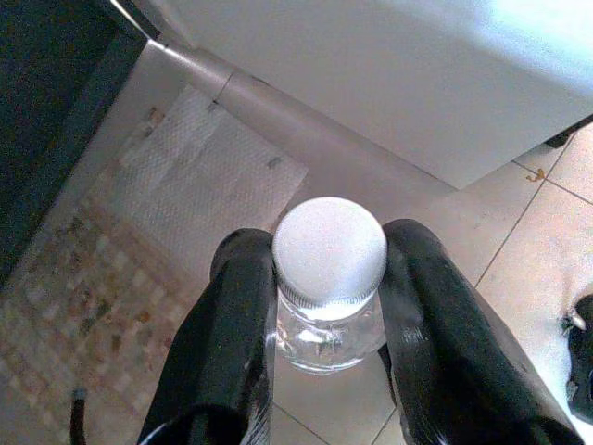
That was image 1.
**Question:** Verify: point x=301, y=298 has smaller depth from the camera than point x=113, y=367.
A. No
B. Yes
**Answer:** B.

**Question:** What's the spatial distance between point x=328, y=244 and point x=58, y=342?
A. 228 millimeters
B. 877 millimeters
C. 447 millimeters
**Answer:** B.

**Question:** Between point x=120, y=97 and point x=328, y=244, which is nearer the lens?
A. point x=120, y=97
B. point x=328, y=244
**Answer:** B.

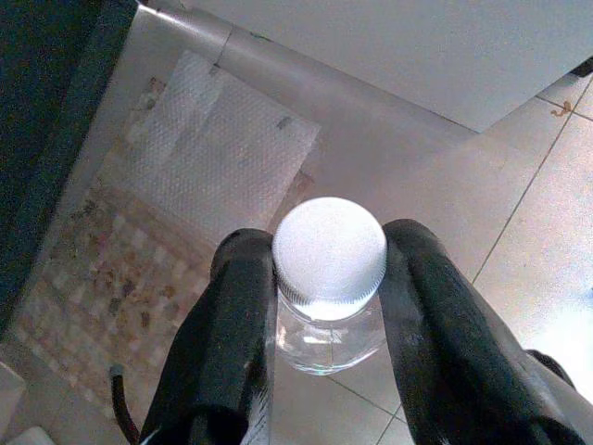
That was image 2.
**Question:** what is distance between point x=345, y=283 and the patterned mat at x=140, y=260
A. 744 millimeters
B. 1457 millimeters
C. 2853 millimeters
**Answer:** A.

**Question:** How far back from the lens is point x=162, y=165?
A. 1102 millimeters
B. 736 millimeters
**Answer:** B.

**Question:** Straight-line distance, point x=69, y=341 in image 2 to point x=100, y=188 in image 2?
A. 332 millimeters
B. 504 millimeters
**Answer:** A.

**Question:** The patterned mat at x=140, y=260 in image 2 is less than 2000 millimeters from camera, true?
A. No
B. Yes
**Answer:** B.

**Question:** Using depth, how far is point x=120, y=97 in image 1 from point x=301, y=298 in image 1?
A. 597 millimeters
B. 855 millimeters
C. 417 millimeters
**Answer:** B.

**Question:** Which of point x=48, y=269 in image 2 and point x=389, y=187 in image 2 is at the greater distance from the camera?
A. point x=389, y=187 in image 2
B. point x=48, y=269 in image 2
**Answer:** B.

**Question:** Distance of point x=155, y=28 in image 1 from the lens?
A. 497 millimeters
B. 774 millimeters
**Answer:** B.

